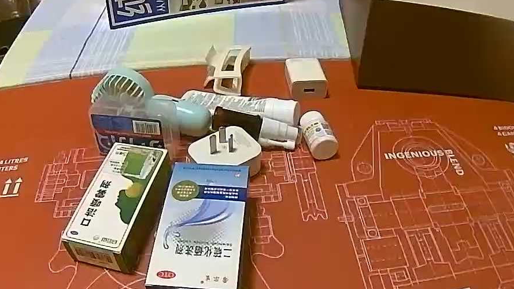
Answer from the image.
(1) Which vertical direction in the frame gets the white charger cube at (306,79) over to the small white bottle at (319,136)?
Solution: Down.
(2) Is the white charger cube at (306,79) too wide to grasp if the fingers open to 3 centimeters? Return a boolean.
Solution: True
